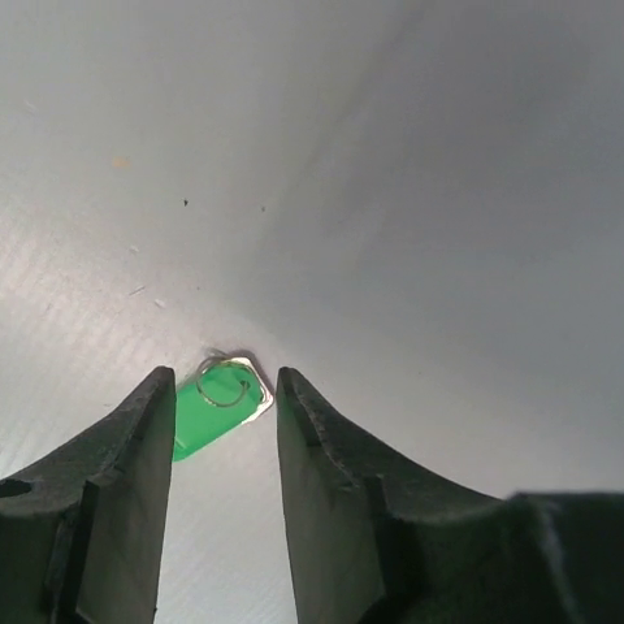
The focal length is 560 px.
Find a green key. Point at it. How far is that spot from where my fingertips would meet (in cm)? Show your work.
Where the fingertips would meet: at (224, 376), depth ≈ 14.9 cm
Green key: at (224, 397), depth ≈ 19.3 cm
Ahead = object depth - fingertip depth = 19.3 - 14.9 = 4.4 cm
Right of the fingertips ≈ 0.0 cm
Down from the fingertips ≈ 1.2 cm
Total distance = √(ahead² + right² + down²) = √(4.4² + 0.0² + 1.2²) = 4.6 cm
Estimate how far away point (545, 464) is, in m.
0.193
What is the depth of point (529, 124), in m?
0.162
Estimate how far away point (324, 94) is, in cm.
16.5
